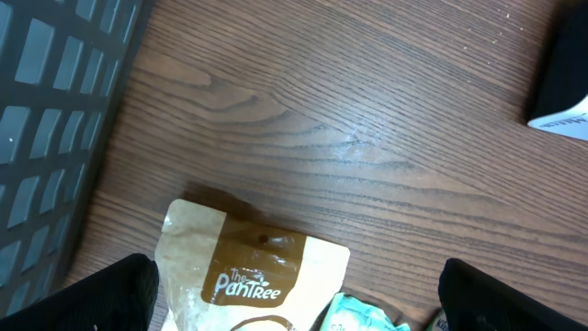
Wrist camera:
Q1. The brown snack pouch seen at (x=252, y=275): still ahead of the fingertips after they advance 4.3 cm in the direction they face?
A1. Yes.

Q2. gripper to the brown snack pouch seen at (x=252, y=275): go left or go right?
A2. Left.

